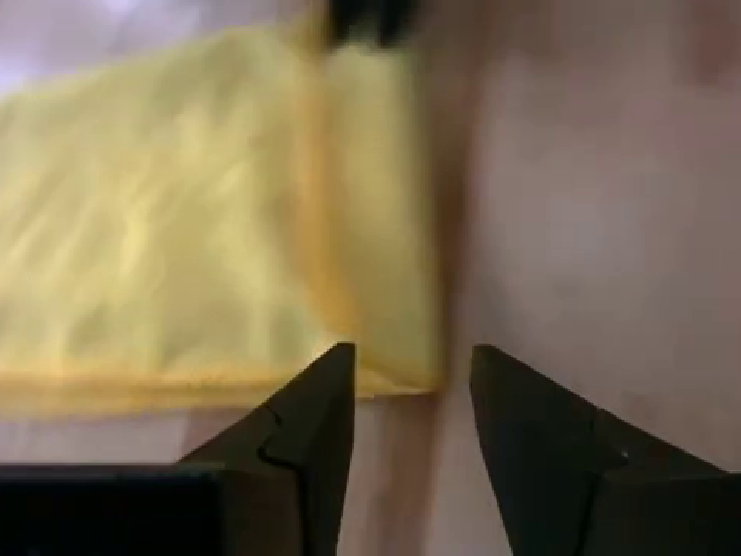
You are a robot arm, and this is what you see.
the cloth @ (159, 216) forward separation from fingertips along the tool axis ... 3.6 in
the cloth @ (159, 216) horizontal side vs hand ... left
